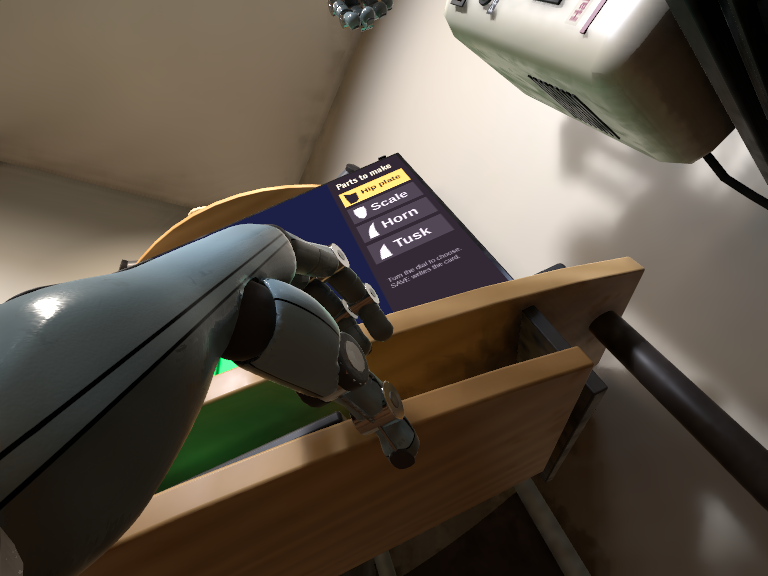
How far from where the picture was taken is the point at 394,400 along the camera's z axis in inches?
6.28

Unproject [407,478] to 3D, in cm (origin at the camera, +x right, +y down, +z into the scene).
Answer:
(2.0, 16.0, 29.9)

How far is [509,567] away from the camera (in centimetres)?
59.5

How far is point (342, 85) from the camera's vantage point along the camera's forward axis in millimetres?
1695

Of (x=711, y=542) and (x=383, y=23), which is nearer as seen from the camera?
(x=711, y=542)

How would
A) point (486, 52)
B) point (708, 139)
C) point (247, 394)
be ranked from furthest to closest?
1. point (486, 52)
2. point (708, 139)
3. point (247, 394)

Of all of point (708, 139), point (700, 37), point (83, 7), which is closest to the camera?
point (700, 37)

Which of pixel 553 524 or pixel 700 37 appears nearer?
pixel 700 37

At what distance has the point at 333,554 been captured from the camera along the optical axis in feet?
1.309

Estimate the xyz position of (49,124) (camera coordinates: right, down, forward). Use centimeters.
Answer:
(-135.2, -66.1, 143.5)

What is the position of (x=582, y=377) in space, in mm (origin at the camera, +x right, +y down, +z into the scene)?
(158, 71, 283)

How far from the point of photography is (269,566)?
0.332 metres

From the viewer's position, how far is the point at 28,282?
1.133 m

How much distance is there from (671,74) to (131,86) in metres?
1.841

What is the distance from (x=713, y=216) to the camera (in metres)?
0.528

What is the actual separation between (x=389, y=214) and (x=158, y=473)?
80.8 centimetres

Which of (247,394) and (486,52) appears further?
(486,52)

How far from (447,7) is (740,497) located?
0.718 meters

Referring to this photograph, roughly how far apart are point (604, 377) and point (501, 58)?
529mm

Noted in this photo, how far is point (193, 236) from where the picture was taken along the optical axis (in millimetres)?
1098

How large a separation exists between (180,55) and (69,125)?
0.544 meters

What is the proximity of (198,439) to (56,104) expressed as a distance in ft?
5.846

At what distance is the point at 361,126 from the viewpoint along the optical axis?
4.842ft
